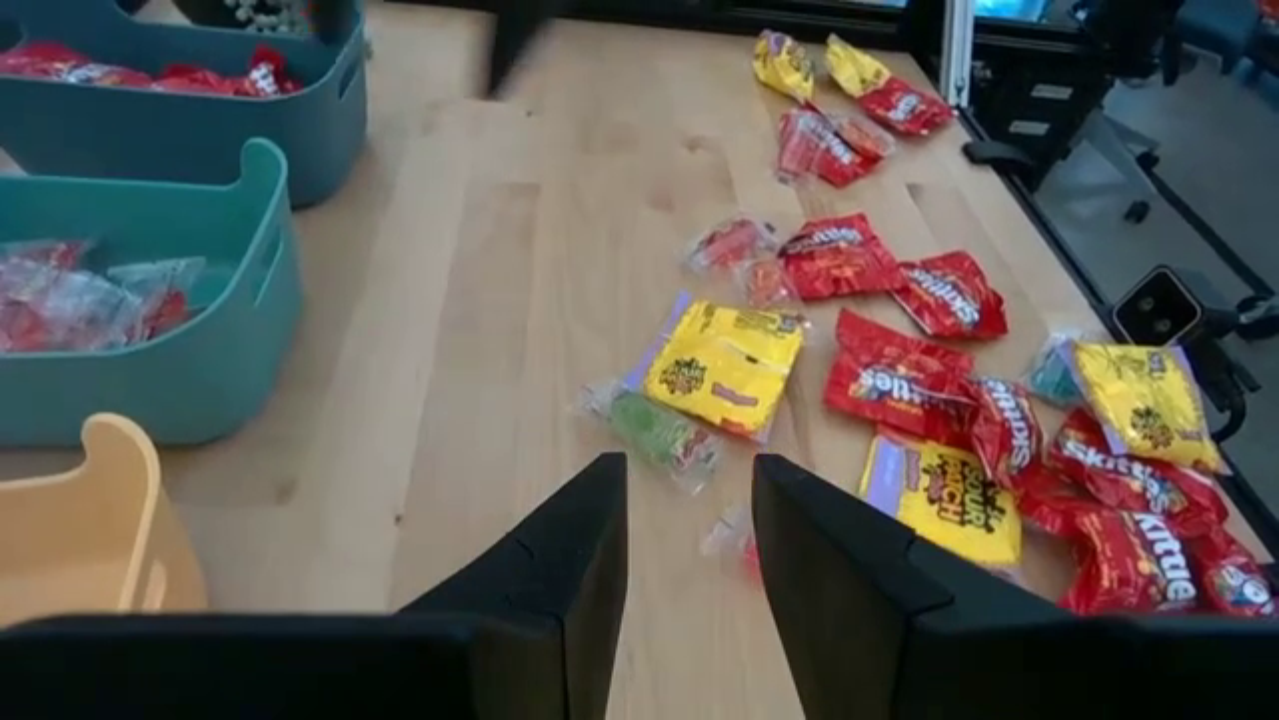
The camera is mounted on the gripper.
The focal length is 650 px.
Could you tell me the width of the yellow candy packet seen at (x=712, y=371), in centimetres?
about 7.2 centimetres
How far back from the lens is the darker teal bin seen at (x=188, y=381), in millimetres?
about 250 millimetres
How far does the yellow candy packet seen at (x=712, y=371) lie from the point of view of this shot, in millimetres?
about 337 millimetres
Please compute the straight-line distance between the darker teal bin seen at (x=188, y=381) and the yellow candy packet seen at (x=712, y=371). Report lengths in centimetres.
about 23.0 centimetres
